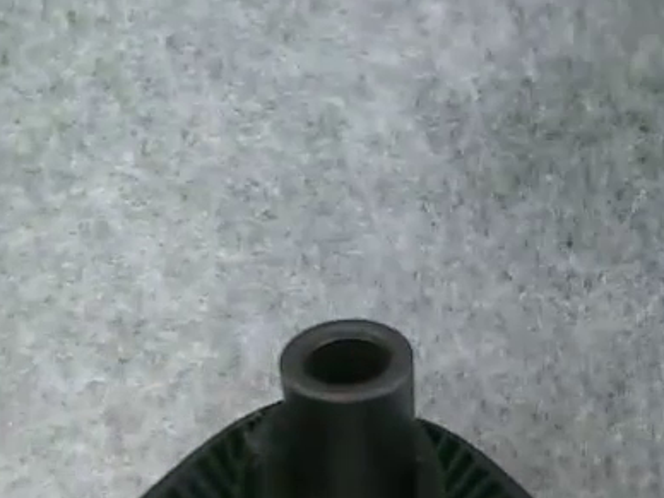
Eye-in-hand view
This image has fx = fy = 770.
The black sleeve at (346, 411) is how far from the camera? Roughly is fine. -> 0.11 metres.
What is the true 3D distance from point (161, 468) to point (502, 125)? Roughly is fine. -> 0.14 metres.
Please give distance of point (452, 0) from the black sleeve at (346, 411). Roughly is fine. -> 0.15 metres.
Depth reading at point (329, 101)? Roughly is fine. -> 0.22 metres.
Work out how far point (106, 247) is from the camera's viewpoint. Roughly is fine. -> 0.23 metres.
